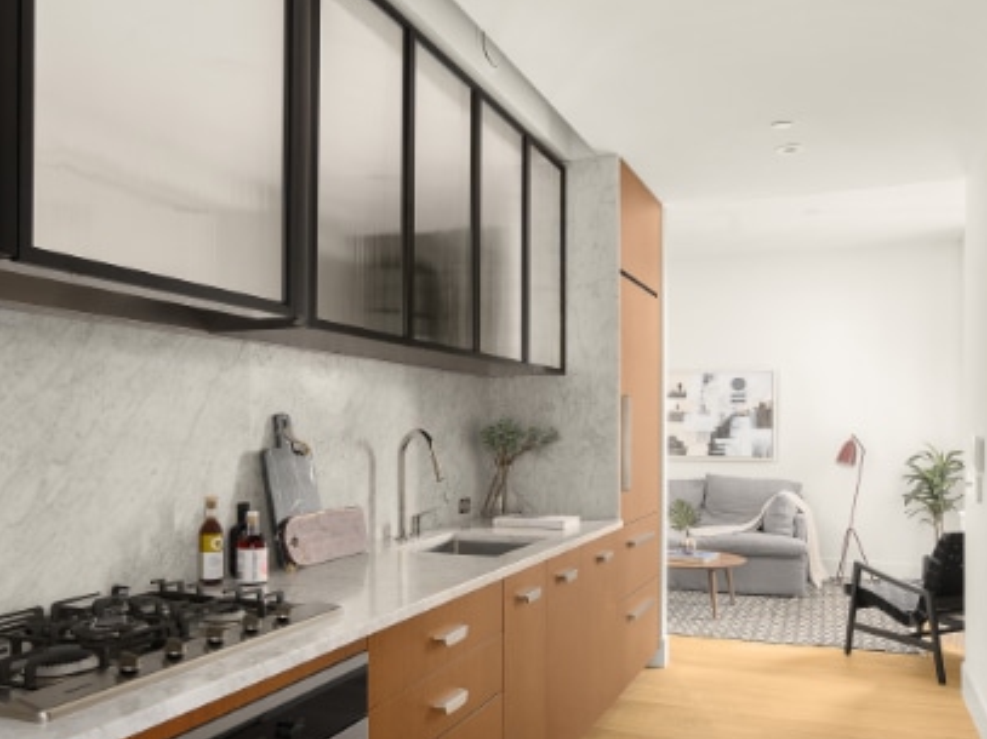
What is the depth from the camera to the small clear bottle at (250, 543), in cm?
238.1
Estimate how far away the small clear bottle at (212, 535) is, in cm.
238.0
